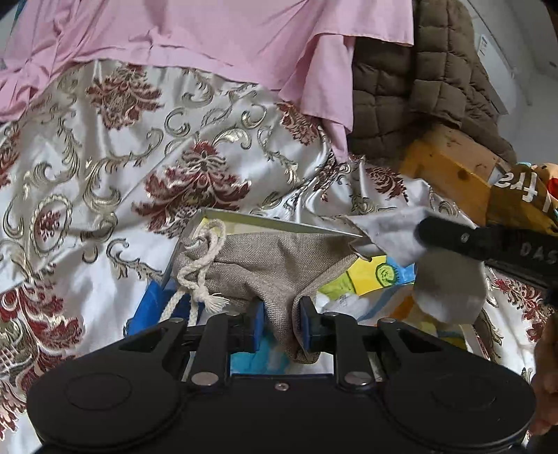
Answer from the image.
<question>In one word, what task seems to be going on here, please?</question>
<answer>Packing</answer>
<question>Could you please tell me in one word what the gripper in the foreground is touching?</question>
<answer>Pouch</answer>
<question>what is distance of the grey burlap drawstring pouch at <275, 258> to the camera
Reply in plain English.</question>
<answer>Roughly 168 mm.</answer>
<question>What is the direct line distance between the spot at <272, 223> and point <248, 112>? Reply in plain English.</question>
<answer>Roughly 223 mm in a straight line.</answer>
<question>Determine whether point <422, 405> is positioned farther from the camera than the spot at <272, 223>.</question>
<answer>no</answer>
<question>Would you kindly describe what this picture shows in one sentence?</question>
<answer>A black gripper reaches toward a grey-brown cloth drawstring bag in a colourful open box on a white bedspread with a red and beige floral pattern, while another dark device on the right holds a pale, translucent item.</answer>
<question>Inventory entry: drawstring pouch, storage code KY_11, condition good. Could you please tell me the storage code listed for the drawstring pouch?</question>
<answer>KY_11</answer>
